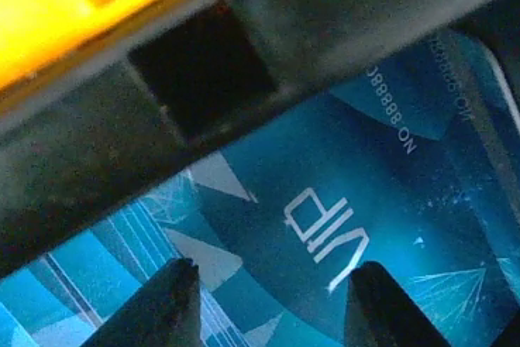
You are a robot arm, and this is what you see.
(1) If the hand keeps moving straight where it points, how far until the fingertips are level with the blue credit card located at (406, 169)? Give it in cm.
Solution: 3.2 cm
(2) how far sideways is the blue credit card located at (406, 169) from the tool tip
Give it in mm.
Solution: 28 mm right
